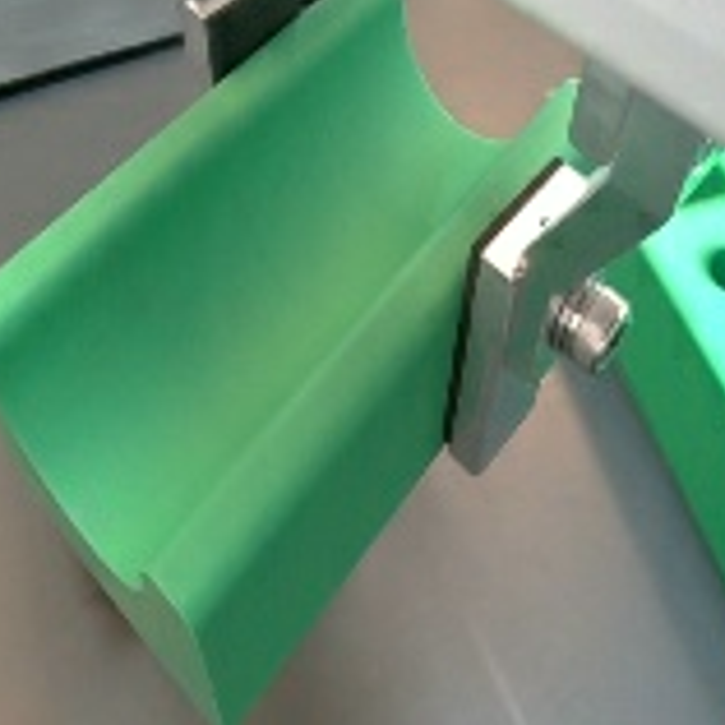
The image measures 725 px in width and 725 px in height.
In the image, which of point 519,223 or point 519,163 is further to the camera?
point 519,163

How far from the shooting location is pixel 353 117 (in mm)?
163

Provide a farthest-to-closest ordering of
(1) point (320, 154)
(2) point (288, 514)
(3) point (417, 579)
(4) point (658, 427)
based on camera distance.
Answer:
(4) point (658, 427) > (3) point (417, 579) > (1) point (320, 154) > (2) point (288, 514)

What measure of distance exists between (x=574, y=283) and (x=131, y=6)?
16.16 inches

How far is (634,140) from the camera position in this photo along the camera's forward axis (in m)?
0.100

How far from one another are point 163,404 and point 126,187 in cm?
3.1

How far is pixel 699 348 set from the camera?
288 mm

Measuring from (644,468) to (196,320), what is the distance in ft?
0.779

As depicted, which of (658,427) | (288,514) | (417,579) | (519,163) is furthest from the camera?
(658,427)

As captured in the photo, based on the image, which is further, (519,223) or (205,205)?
(205,205)

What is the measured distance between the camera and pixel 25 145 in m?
0.416

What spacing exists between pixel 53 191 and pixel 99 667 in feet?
0.718

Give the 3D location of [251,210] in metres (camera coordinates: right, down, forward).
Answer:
(-0.023, -0.023, 0.149)

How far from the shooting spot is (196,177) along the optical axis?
0.141 m

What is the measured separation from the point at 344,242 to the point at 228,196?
0.026 m

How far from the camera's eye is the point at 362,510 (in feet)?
0.409

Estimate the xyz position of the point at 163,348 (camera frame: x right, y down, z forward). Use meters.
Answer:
(-0.038, -0.002, 0.137)

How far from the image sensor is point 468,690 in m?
0.265

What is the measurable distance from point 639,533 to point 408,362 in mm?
219

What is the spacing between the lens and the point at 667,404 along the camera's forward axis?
1.025ft

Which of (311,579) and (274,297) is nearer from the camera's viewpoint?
(311,579)

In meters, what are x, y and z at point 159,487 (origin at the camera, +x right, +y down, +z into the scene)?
(-0.037, 0.017, 0.130)

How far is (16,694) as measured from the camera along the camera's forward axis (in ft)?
0.843
